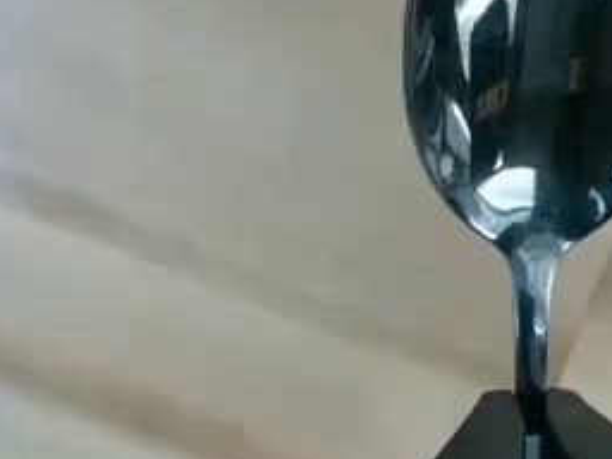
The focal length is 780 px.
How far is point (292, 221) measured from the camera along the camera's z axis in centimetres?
18.1

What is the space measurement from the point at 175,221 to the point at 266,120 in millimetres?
31

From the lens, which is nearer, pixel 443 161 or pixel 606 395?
pixel 443 161

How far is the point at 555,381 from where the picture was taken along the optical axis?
16.7cm

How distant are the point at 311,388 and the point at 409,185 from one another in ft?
0.170

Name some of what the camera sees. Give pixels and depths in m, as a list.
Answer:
- shiny metal spoon (551, 46): 0.099 m

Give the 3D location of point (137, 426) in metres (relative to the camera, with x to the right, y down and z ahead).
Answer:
(-0.039, 0.047, 0.193)

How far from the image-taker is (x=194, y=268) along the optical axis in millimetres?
187

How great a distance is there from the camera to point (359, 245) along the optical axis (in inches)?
6.96

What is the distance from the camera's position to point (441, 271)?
0.565ft

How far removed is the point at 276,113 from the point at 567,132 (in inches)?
3.56

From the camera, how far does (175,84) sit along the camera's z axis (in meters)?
0.187

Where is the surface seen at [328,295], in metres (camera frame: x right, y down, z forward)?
(0.006, 0.015, 0.179)

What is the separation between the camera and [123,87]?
0.190m

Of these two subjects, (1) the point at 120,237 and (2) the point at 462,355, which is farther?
(1) the point at 120,237

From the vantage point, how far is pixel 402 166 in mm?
174

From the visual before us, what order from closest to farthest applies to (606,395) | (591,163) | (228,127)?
(591,163) → (606,395) → (228,127)

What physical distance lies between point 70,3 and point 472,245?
0.342 ft
